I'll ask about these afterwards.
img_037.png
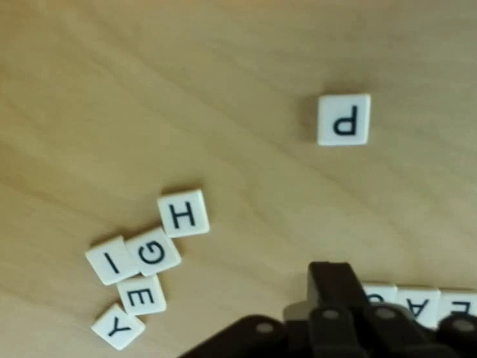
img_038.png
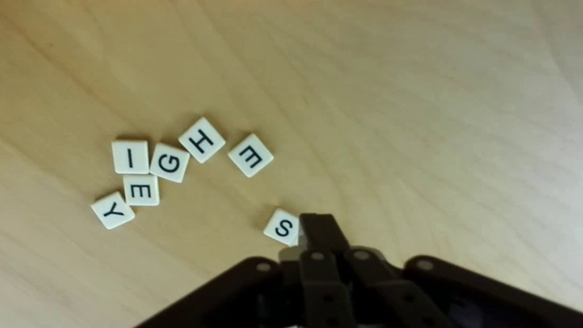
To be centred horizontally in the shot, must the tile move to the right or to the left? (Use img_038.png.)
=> Right
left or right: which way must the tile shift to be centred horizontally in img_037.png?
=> Left
